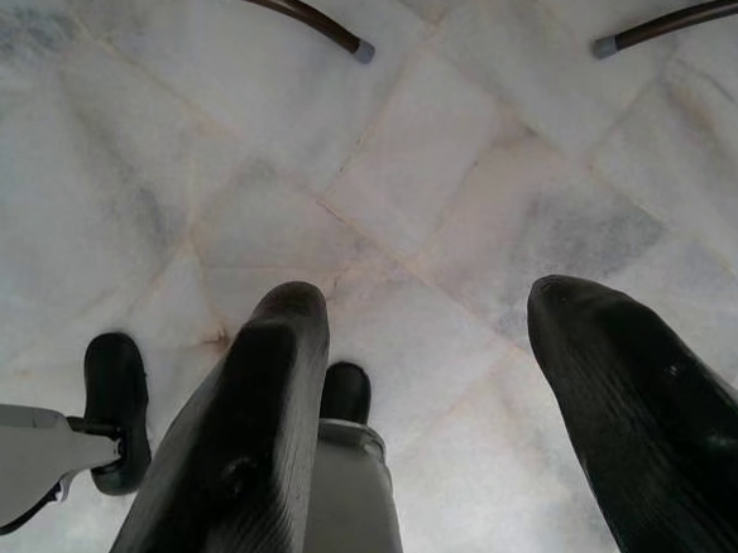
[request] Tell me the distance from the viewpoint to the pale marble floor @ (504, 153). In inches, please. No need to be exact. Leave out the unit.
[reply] 26
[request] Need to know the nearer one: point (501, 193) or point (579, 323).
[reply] point (579, 323)
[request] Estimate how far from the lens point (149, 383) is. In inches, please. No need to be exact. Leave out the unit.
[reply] 26
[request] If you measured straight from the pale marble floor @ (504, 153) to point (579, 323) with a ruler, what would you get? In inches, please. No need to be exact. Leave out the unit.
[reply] 25
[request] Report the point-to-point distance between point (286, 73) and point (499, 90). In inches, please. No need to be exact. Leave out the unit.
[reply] 11
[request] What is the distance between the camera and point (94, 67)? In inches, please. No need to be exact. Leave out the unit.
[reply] 27
